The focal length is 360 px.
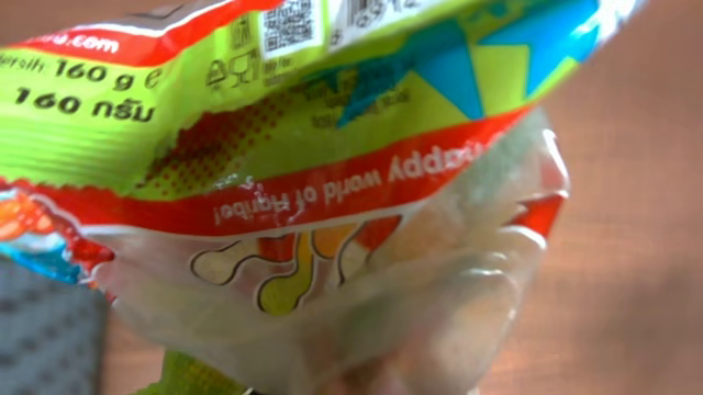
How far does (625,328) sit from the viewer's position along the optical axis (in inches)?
18.16

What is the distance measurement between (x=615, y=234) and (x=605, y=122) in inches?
5.77

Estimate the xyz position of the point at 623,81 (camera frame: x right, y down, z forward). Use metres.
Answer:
(0.353, -0.154, 0.462)

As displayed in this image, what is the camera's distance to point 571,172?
455 mm

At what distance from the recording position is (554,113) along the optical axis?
453 mm

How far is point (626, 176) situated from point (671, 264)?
13.4 centimetres

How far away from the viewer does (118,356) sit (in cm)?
40.4

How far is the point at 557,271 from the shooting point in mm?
453

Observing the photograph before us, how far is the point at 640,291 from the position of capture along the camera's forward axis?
0.46 metres

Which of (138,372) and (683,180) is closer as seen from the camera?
(138,372)

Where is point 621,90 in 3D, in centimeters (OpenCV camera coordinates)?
(35.0, -14.2, 46.2)

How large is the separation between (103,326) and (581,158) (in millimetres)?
613

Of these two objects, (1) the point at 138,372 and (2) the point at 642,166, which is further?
(2) the point at 642,166

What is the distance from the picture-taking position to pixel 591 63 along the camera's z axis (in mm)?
458

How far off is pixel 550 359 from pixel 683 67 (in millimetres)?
424

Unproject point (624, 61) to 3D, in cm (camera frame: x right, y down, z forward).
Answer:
(35.5, -18.0, 46.2)

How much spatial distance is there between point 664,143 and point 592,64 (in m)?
0.14

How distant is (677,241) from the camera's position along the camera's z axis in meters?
0.47

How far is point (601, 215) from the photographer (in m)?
0.46

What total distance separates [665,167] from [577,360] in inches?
11.02

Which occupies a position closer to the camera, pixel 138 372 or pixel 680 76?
pixel 138 372
